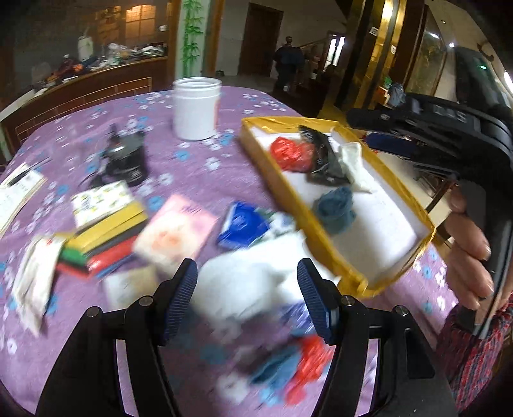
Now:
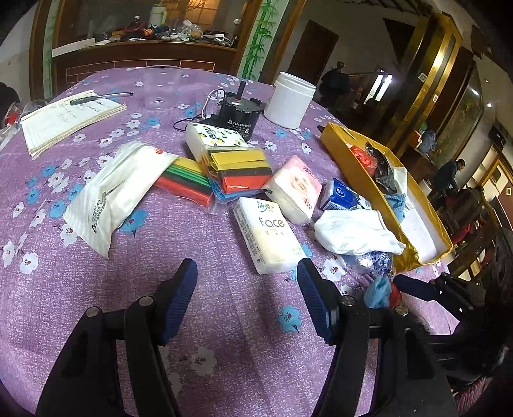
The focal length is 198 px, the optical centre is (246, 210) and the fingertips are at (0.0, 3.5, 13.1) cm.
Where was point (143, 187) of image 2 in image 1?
[48, 278]
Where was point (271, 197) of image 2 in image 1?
[142, 261]
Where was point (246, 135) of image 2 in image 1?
[138, 177]
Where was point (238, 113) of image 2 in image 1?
[117, 162]
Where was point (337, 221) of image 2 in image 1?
[216, 277]
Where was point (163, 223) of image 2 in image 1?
[69, 304]
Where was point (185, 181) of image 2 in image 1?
[73, 264]
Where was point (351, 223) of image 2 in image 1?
[238, 273]
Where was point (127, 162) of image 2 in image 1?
[30, 262]
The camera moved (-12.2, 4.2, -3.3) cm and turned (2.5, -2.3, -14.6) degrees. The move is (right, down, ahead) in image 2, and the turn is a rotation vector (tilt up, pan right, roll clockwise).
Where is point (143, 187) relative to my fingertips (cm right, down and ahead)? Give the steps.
Same point in image 1: (48, 278)
Lens distortion: too large to triangulate
Estimated depth ≈ 15.2 cm
Right of the camera ≈ -8.7 cm
Down from the camera ≈ -1.9 cm
From the fingertips = (right, down, depth) − fingertips = (-8.7, -1.9, 15.2) − (0.0, 3.5, 13.1) = (-8.7, -5.4, 2.1) cm
Is that point where the fingertips would close? no
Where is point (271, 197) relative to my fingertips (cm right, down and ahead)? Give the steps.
Same point in image 1: (142, 261)
Lens distortion: too large to triangulate
Estimated depth ≈ 19.4 cm
Right of the camera = (x − centre x) × depth ÷ focal length = (271 − 246) × 19.4 ÷ 198 = 2.4 cm
Down from the camera = (y − centre y) × depth ÷ focal length = (197 − 210) × 19.4 ÷ 198 = -1.3 cm
From the fingertips = (right, down, depth) − fingertips = (2.4, -1.3, 19.4) − (0.0, 3.5, 13.1) = (2.4, -4.8, 6.3) cm
Is that point where the fingertips would close? no
